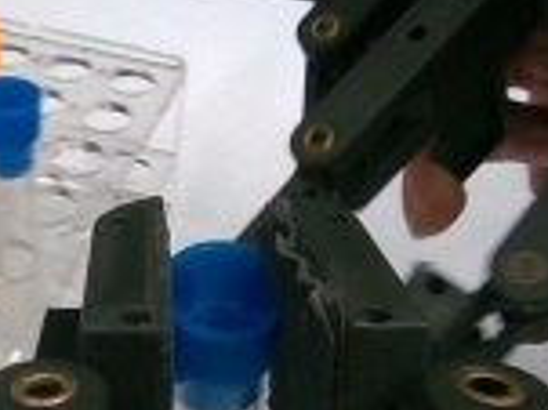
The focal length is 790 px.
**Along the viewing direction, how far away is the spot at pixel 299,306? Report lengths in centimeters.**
8.9 cm.

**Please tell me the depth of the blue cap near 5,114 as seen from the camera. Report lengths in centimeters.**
16.9 cm.

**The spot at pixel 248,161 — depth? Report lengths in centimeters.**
36.5 cm.

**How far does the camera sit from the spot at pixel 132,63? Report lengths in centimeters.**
28.2 cm.

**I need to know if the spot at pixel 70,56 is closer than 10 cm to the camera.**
No.

